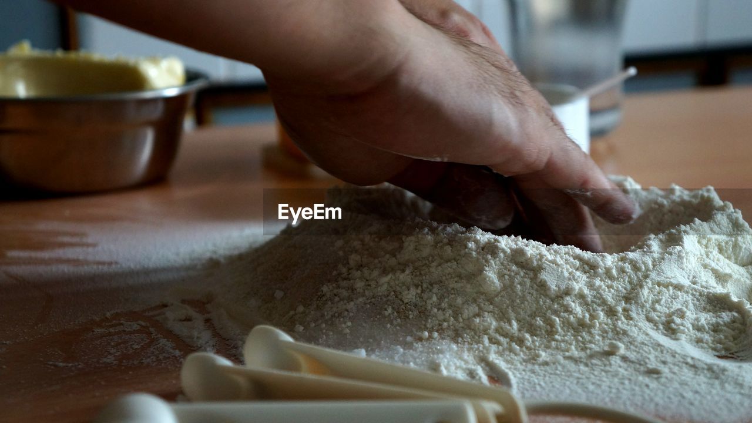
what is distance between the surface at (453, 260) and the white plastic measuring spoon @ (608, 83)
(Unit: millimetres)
337 millimetres
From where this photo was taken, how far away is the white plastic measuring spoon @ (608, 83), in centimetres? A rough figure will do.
85 centimetres
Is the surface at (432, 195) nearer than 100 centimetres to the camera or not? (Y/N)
Y
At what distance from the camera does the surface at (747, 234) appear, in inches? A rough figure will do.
24 inches
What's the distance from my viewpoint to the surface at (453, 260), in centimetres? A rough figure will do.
57 centimetres
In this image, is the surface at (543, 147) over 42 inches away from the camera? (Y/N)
N
